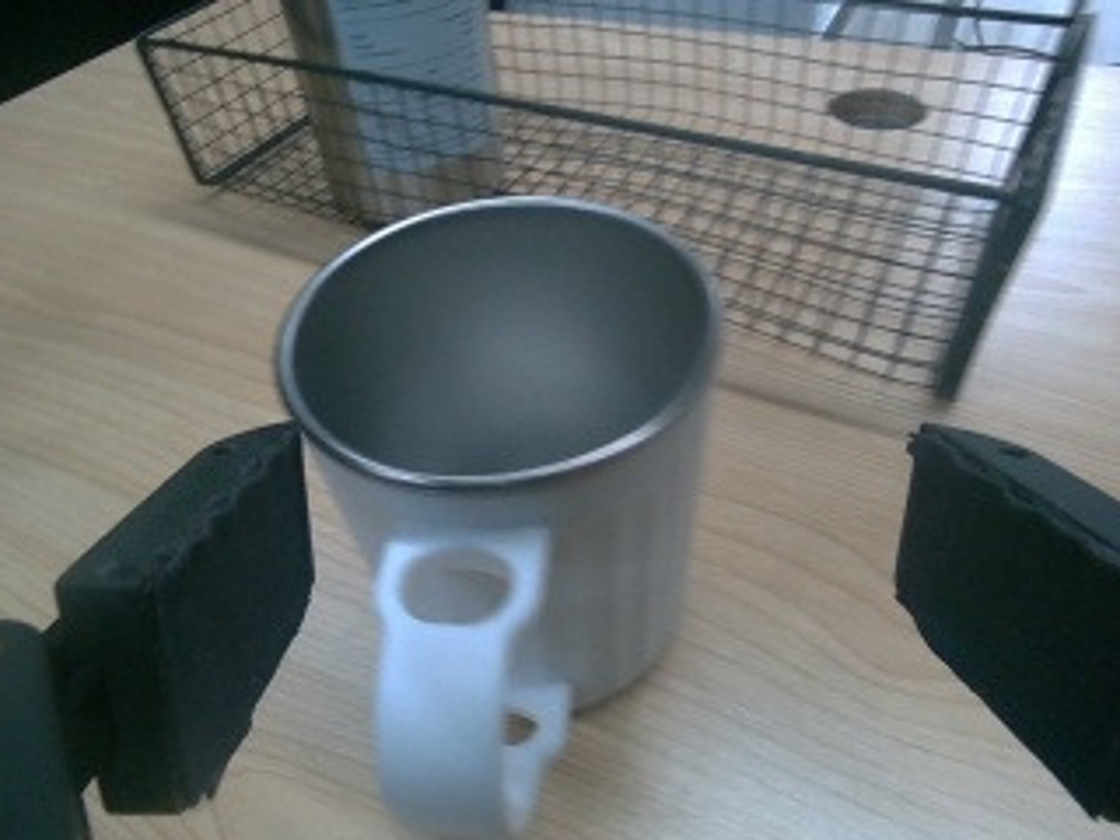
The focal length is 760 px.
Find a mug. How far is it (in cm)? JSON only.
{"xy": [516, 404], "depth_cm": 20.6}
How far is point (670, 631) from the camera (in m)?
0.198
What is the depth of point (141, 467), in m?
0.271
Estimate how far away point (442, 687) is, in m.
0.112
